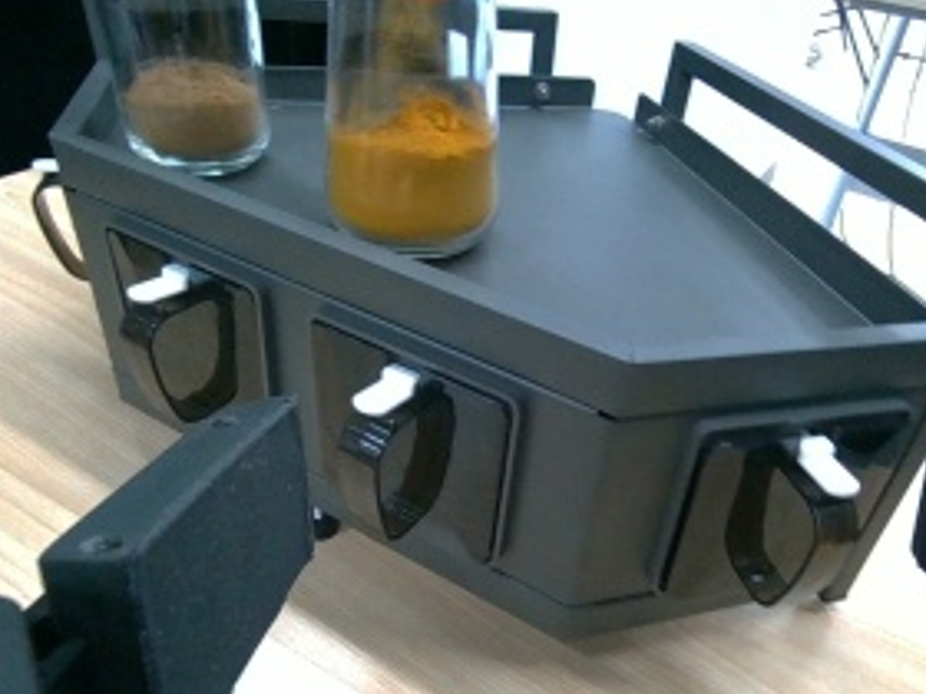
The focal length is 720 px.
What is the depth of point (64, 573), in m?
0.061
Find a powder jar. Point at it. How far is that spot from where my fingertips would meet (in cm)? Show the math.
Where the fingertips would meet: at (604, 430), depth ≈ 11.2 cm
Powder jar: at (411, 94), depth ≈ 23.5 cm
Forward = object depth - fingertip depth = 23.5 - 11.2 = 12.3 cm
Right of the fingertips ≈ -5.3 cm
Down from the fingertips ≈ -10.3 cm
Straight-line distance = sqrt(forward^2 + right^2 + down^2) = sqrt(12.3^2 + (-5.3)^2 + (-10.3)^2) = 16.9 cm
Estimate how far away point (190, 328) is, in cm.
27.6
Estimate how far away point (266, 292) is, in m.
0.258
